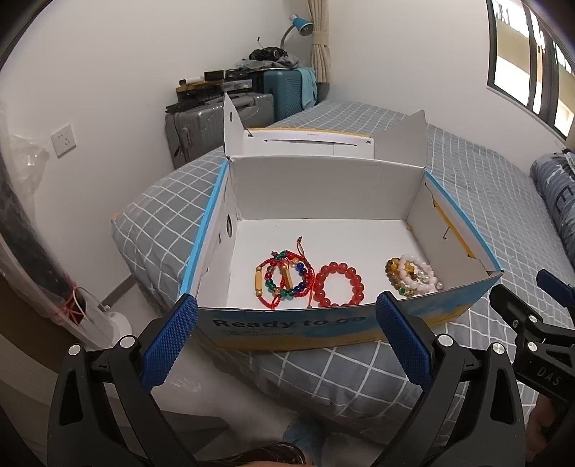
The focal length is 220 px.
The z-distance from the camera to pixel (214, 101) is 72.0 cm.
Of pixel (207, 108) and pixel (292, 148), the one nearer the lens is pixel (292, 148).
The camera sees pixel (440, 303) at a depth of 17.3 cm.
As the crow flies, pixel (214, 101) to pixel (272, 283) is 78.1 cm.
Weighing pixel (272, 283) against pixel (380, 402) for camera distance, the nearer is pixel (380, 402).
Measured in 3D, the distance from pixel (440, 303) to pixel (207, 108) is 83.0 cm.
